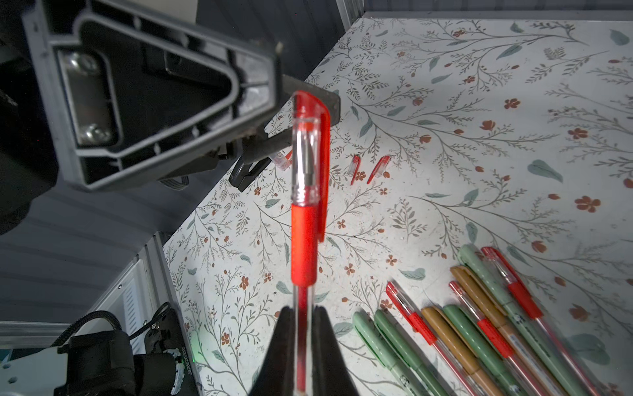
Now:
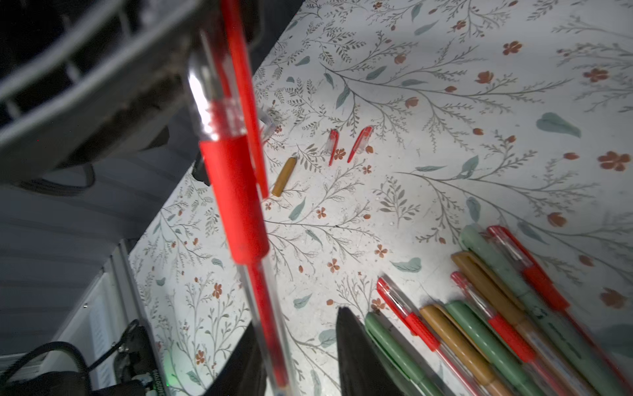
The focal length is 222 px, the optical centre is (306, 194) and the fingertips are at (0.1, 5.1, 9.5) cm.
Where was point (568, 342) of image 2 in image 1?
[539, 343]
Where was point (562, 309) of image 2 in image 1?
[537, 317]
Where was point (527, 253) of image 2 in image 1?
[513, 271]
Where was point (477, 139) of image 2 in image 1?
[478, 175]
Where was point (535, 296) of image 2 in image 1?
[517, 306]
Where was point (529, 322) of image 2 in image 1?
[510, 326]
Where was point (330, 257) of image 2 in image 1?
[347, 262]
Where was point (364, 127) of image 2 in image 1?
[383, 155]
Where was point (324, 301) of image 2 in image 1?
[340, 298]
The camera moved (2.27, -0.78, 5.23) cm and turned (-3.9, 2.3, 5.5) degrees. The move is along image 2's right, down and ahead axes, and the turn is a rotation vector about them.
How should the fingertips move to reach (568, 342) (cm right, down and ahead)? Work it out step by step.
Match in image 1: (539, 343)
Lens distortion: small
With the camera's turn undone = (539, 343) rotated by (3.9, -2.3, -5.5) degrees = (524, 296)
Disparity in y = 296 - 342 = -46 px
Pixels from centre = 296 - 194 = 102 px
Depth = (focal length * move down - pixels from centre * move ahead) / disparity = (222 * (-0.78) - 102 * 5.23) / (-46) = (-173.16 - 533.46) / (-46) = -706.62 / (-46) = 15.4 cm
Right of the camera ≈ 18.2 cm
Down from the camera ≈ 9.6 cm
Offset = (right, down, depth) - fingertips = (18.2, 9.6, 15.4) - (0.1, 5.1, 9.5) = (18.1, 4.5, 5.9) cm
Between the fingers? no
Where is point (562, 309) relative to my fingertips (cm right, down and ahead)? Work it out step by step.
Match in image 1: (537, 317)
Lens distortion: small
With the camera's turn undone = (537, 317) rotated by (3.9, -2.3, -5.5) degrees = (522, 273)
Disparity in x = 522 - 562 = -40 px
Pixels from centre = 522 - 306 = 216 px
Depth = (focal length * move right - pixels from centre * move ahead) / disparity = (222 * 2.27 - 216 * 5.23) / (-40) = (503.94 - 1129.68) / (-40) = -625.74 / (-40) = 15.6 cm
Right of the camera ≈ 18.0 cm
Down from the camera ≈ 7.6 cm
Offset = (right, down, depth) - fingertips = (18.0, 7.6, 15.6) - (0.1, 5.1, 9.5) = (17.9, 2.5, 6.1) cm
Between the fingers? no
